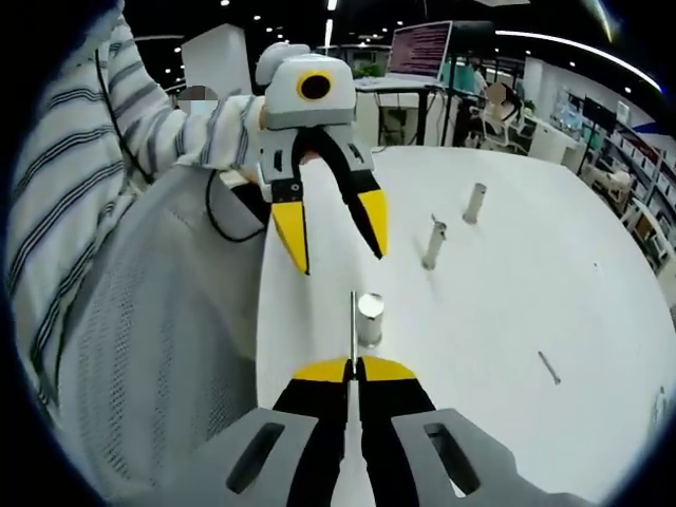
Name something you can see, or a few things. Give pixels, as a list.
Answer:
- screen [423, 48]

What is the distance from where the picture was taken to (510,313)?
20.6 centimetres

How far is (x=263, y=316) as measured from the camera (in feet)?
0.732

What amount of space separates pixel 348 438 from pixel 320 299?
14.5 cm

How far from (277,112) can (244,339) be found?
0.236 m

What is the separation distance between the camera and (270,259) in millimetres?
279

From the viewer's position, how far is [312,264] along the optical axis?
270 mm

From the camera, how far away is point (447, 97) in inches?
54.66

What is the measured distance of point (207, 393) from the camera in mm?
156

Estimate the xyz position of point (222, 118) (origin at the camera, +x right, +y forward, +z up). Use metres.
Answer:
(-0.154, 0.201, 0.170)

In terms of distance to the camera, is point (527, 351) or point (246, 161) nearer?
point (527, 351)

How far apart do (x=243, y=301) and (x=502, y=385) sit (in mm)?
306

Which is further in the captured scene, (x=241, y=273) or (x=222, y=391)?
(x=241, y=273)

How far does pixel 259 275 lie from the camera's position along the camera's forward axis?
0.291 meters

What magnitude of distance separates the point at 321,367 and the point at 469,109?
2.769 m

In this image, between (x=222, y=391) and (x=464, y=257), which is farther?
(x=464, y=257)

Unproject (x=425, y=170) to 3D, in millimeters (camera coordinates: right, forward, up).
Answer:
(162, 431, 187)

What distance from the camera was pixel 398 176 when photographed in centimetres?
41.2
